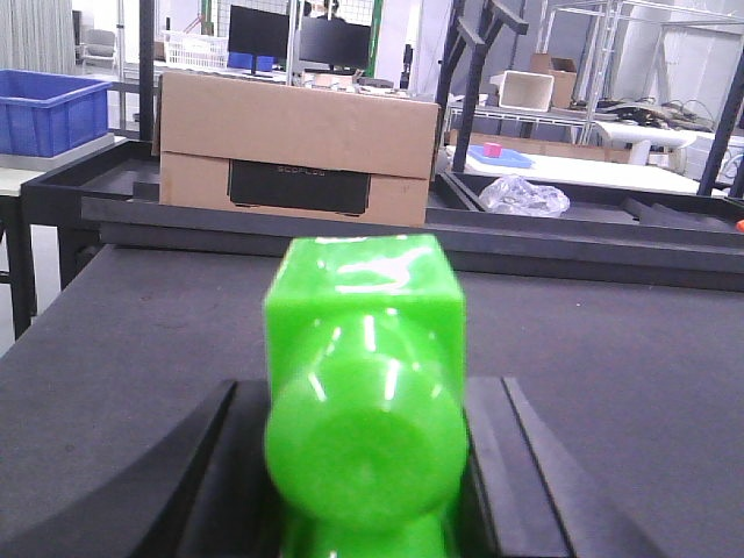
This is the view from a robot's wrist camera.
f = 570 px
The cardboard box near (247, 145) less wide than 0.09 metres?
nope
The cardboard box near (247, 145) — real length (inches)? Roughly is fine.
~18 inches
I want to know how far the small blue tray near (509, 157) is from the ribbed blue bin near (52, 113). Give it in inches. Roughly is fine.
~64 inches
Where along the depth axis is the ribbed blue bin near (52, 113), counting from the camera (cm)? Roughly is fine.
~140 centimetres
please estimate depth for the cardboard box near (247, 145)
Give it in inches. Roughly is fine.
~37 inches
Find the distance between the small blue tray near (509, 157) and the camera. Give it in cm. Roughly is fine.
~231 centimetres
